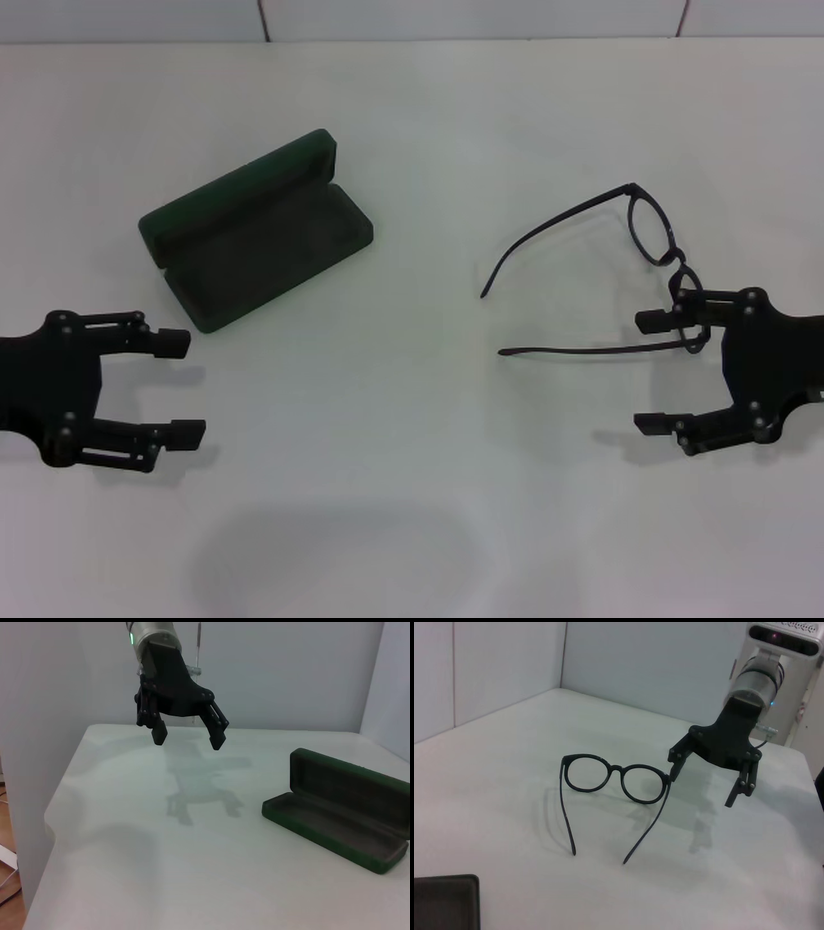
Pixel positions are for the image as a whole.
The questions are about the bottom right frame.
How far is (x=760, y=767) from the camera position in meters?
0.733

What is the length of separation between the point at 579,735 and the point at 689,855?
351 millimetres

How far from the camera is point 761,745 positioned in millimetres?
810

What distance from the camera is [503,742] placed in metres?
0.633

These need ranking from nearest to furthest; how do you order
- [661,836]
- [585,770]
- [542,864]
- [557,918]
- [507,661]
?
1. [557,918]
2. [542,864]
3. [661,836]
4. [585,770]
5. [507,661]

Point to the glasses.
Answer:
[617, 769]

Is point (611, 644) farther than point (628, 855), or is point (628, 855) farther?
point (611, 644)

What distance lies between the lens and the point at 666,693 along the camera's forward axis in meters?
0.910

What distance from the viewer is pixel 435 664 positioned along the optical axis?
550 millimetres

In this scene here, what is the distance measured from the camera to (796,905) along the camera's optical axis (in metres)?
0.402

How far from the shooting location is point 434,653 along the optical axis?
1.773 feet

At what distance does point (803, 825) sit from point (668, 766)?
0.221 meters

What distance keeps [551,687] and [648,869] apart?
2.118 feet

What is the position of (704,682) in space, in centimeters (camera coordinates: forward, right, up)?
(87.5, 20.2, 21.4)

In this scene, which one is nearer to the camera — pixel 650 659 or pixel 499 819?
pixel 499 819

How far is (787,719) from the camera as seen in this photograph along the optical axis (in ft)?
6.617

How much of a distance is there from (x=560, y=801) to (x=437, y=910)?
8.55 inches

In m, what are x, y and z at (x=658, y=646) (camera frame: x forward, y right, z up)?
(0.873, 0.099, 0.291)
